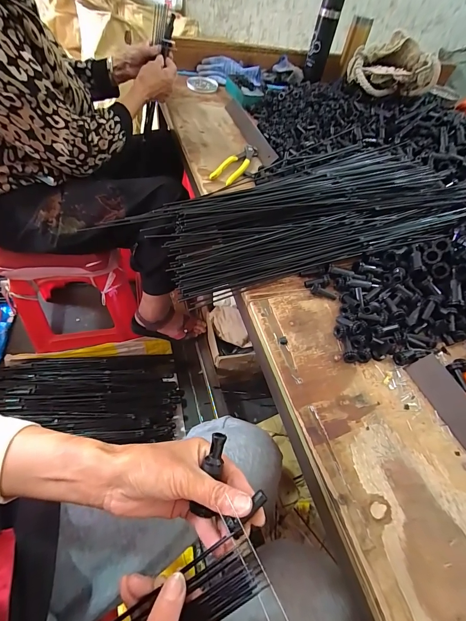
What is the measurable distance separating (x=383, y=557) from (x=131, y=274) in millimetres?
1275

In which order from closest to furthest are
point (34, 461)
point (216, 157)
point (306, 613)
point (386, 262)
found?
point (34, 461), point (306, 613), point (386, 262), point (216, 157)

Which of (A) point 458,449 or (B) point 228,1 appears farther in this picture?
(B) point 228,1

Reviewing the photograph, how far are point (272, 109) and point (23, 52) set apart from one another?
0.554 m

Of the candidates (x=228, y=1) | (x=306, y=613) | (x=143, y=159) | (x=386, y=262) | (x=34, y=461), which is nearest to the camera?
(x=34, y=461)

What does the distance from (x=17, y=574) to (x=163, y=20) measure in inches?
41.98

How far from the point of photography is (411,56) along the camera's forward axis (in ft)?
2.821

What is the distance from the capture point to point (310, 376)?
1.264 ft

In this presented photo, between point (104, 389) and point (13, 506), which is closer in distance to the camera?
point (13, 506)

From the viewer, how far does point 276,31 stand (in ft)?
7.228

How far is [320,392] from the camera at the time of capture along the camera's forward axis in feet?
1.225

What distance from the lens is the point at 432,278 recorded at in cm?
46.8

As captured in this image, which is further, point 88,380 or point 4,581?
point 88,380

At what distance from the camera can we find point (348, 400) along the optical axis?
372mm

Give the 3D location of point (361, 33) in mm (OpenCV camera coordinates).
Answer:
(389, -841, 931)

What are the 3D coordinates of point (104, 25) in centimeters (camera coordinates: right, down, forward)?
(-61.8, -136.9, 146.9)

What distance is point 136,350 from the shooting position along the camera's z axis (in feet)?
3.689

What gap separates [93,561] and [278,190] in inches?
22.84

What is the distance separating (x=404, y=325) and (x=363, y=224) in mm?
199

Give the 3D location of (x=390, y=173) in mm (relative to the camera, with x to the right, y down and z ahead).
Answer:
(312, -271, 606)

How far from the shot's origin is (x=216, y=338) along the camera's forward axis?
1021mm

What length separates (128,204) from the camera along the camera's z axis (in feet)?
2.269

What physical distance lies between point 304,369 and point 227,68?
100.1cm
